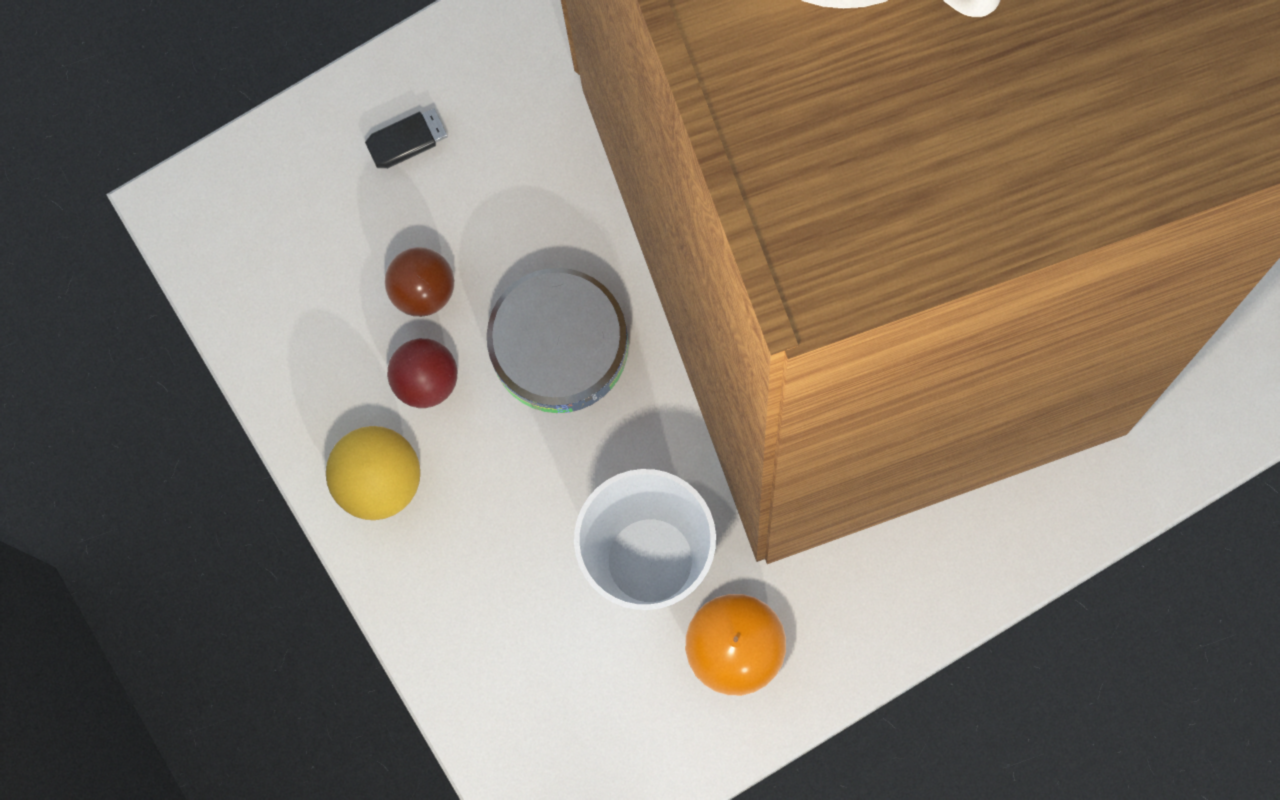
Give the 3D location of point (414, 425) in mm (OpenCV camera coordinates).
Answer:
(-139, 16, 1586)

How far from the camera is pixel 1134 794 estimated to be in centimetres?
233.6

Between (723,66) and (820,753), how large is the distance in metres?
1.45

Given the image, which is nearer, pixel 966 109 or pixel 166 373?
pixel 966 109

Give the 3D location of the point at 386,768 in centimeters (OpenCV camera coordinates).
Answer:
(-23.2, 33.7, 236.4)

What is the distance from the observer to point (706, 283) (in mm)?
1153

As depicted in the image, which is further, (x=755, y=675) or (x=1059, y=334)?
(x=755, y=675)

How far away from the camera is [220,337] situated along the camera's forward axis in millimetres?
1601

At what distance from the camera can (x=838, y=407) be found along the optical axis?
1.10 m

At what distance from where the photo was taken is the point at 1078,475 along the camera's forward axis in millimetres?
1565

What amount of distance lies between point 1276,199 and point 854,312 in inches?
6.85

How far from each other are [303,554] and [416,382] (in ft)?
2.91

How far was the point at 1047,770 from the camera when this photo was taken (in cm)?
234.2

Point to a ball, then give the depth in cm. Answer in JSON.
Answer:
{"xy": [419, 281], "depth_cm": 155.9}

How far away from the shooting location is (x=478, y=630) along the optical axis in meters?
1.56

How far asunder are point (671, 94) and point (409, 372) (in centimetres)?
59.3

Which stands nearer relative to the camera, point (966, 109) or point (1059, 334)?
point (966, 109)

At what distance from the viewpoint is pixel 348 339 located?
159.7 cm
